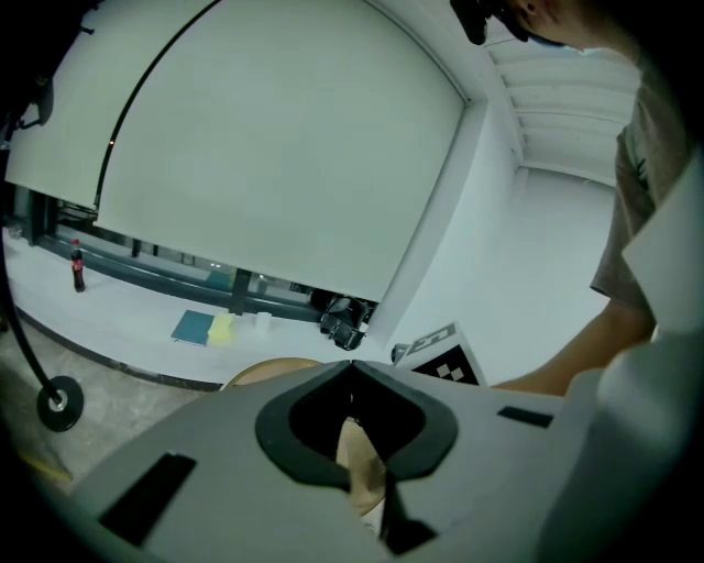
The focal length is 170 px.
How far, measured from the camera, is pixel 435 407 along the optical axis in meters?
0.049

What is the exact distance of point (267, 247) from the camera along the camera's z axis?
0.692 metres

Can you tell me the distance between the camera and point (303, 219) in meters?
0.715

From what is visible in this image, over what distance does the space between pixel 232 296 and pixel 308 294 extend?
60.8 centimetres

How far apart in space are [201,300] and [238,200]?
1.846 feet

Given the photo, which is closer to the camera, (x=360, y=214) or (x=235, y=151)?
(x=235, y=151)

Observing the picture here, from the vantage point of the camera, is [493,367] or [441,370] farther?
[493,367]

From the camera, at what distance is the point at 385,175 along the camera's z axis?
807 millimetres

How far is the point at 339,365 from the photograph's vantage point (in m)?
0.100

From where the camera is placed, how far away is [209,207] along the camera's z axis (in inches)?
20.22

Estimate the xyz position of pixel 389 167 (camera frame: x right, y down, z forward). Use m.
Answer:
(0.215, -0.620, 0.800)

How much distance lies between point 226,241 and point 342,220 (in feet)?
1.789

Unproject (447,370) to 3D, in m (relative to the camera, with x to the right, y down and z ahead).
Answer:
(0.076, 0.071, 0.111)

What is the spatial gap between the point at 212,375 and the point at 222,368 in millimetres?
50

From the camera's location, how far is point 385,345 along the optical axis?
1.091 m

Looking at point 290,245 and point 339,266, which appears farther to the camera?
point 339,266

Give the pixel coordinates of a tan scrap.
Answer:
(362, 467)

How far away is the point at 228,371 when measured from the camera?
0.528 m
